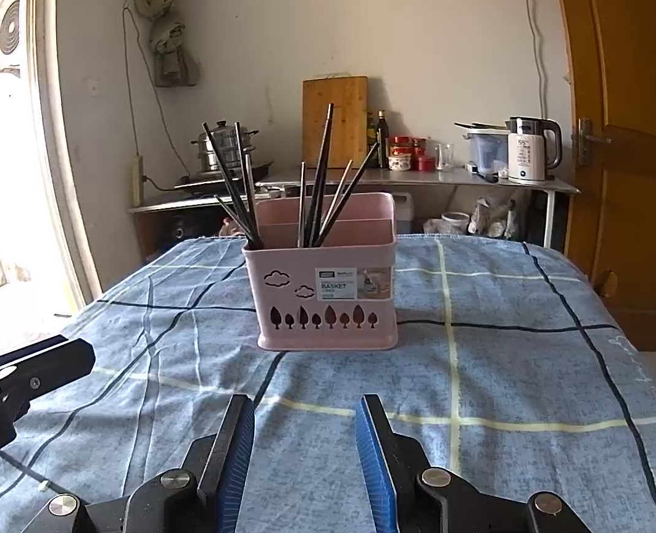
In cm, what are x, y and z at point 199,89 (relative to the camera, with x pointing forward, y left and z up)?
(178.5, 66.0, 96.3)

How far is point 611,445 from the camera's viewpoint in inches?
8.17

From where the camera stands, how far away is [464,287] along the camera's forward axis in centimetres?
49.1

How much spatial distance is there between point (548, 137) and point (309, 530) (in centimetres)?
137.8

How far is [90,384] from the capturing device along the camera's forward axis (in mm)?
336

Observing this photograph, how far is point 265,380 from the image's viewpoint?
334 mm

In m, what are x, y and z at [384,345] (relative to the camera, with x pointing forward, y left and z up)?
(0.374, -0.058, -0.079)

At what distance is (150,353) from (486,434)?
0.351 metres

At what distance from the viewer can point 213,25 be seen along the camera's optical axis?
1640 mm

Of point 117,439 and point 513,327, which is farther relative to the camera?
point 513,327

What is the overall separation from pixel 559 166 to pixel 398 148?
0.701 metres

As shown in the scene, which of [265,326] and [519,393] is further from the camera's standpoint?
[265,326]

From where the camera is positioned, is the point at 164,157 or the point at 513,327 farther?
the point at 164,157

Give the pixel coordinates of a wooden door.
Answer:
(624, 143)

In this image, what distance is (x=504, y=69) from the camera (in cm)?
142.9

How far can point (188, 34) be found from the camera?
167.4 cm

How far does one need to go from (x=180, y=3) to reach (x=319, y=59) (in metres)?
0.882

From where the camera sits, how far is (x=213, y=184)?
4.863 ft
